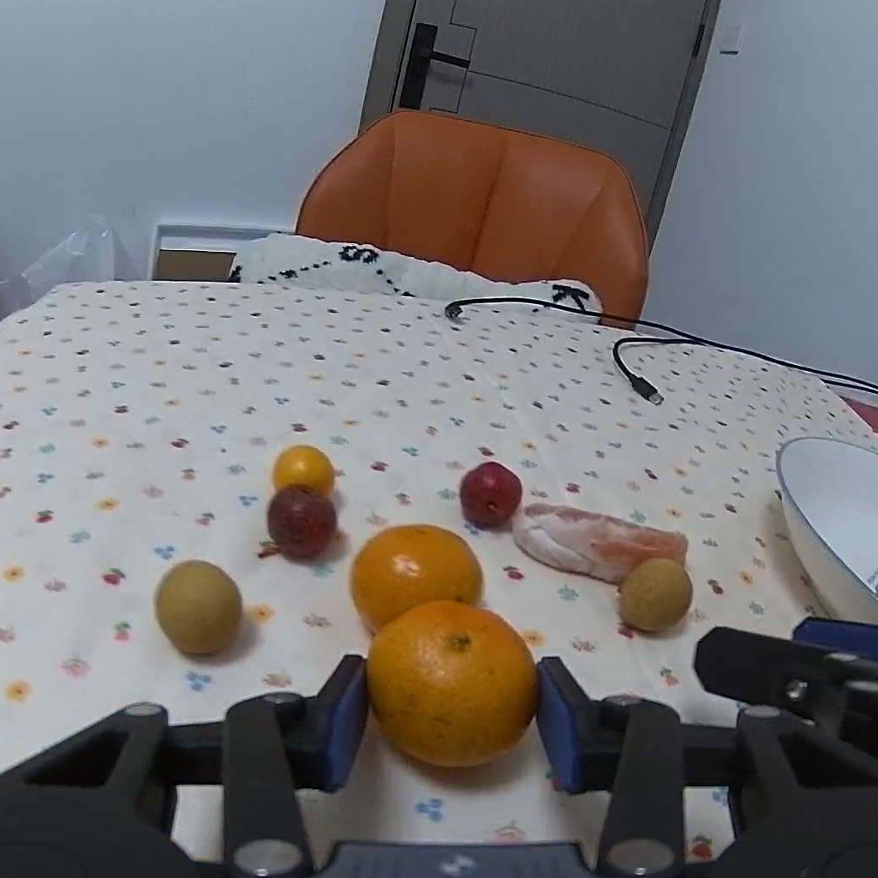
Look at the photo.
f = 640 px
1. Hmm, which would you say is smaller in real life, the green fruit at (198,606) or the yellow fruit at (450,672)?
the green fruit
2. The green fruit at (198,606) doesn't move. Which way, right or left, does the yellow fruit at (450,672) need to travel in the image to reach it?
left
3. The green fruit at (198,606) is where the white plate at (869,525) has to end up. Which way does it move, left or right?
left
